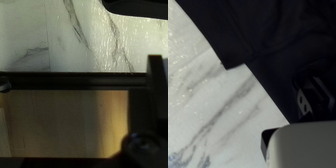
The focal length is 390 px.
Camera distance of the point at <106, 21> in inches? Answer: 22.1 inches
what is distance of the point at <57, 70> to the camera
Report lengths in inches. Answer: 23.8 inches
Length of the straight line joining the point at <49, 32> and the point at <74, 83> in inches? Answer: 3.4 inches
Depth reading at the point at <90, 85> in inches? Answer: 23.4 inches
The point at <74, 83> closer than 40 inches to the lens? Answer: Yes
